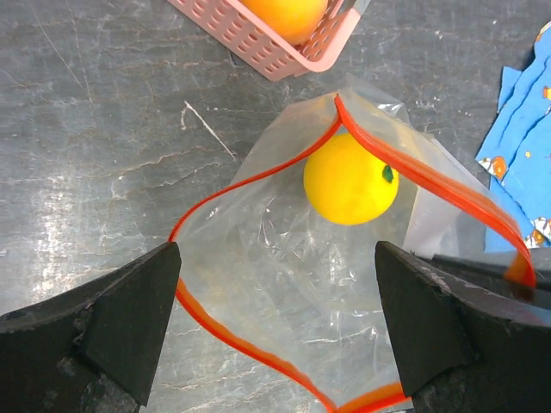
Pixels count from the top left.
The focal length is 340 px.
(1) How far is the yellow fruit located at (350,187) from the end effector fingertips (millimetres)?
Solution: roughly 136 millimeters
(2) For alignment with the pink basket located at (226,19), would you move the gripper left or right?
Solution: Looks like left.
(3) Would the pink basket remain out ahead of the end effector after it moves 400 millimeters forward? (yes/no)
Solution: no
